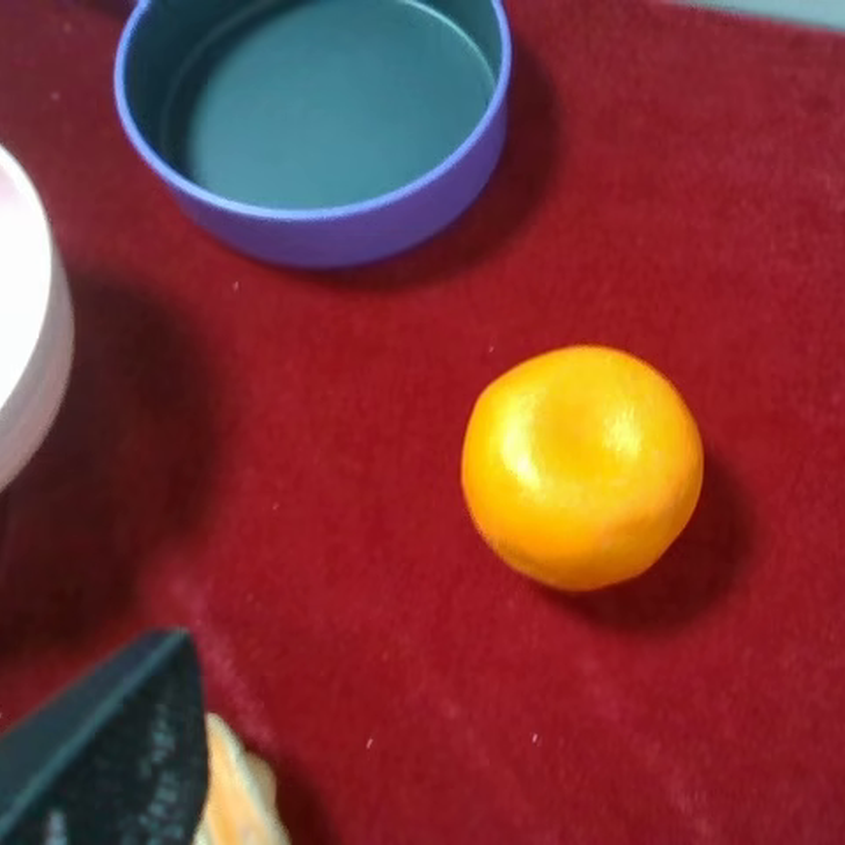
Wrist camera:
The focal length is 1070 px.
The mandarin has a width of 7.3 cm.
